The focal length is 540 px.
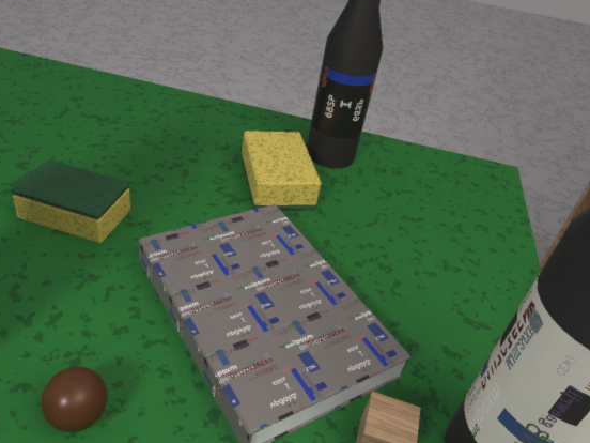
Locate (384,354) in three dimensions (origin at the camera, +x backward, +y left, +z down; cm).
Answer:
(-39.8, -6.5, 9.7)

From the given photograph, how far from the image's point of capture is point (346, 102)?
580mm

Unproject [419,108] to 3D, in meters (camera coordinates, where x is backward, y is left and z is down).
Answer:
(-2.703, -0.615, -0.560)

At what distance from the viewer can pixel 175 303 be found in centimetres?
40.6

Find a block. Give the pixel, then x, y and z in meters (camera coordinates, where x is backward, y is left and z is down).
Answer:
(387, 434), at (-0.338, -0.057, 0.133)

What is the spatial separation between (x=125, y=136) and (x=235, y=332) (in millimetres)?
328

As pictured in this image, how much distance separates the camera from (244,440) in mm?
343

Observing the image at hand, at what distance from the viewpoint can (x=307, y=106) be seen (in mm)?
2543

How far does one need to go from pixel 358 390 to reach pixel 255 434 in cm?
8.6

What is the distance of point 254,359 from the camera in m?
0.38

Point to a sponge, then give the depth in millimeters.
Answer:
(279, 170), 546 millimeters

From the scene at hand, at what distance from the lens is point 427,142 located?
2.43 metres

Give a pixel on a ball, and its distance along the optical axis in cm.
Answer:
[74,399], 31.9 cm

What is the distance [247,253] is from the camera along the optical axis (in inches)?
18.12

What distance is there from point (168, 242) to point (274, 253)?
0.09 metres

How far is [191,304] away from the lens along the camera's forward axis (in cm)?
40.6
